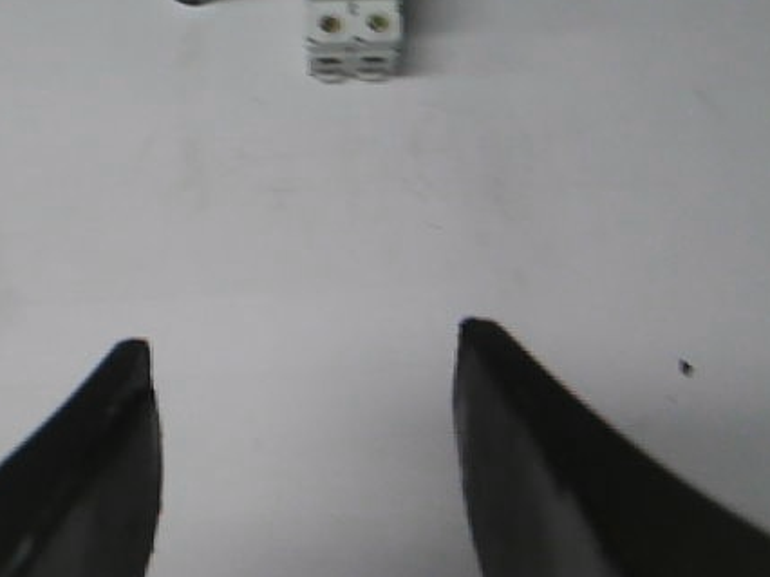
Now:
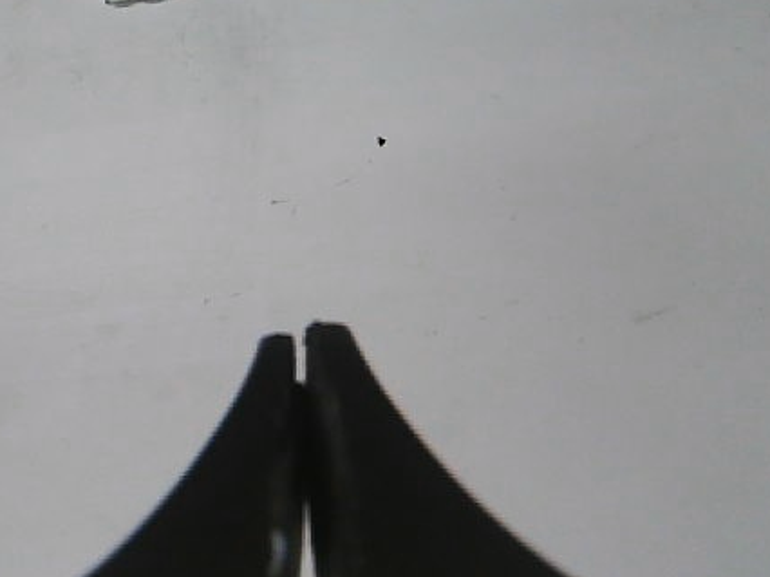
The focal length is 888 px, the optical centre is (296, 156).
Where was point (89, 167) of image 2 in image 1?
[310, 363]
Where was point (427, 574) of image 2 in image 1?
on the gripper
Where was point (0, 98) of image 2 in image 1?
[180, 225]
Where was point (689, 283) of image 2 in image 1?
out of view
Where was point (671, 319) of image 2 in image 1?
out of view
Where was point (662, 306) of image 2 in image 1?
out of view
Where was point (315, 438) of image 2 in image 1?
on the gripper
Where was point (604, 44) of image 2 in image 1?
out of view
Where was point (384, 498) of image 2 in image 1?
on the gripper
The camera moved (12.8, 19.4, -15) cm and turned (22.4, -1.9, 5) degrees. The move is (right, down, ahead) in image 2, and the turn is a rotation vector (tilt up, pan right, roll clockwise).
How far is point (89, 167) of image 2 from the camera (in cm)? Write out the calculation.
Match in image 1: (310, 363)
Lens distortion: small
Without the rotation = (310, 363) rotated by (-22.4, 1.9, -5) degrees = (384, 786)
Disparity in y = 786 - 167 = 619 px
Pixels from centre = 786 - 156 = 630 px
Depth = (focal length * move down - pixels from centre * move ahead) / disparity = (888 * 19.4 - 630 * (-15)) / 619 = (17227.2 - (-9450)) / 619 = 26677.2 / 619 = 43.1 cm
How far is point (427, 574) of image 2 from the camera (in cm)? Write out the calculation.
Match in image 1: it moves with the camera, so can't triangulate
Estimated depth ≈ 6.3 cm
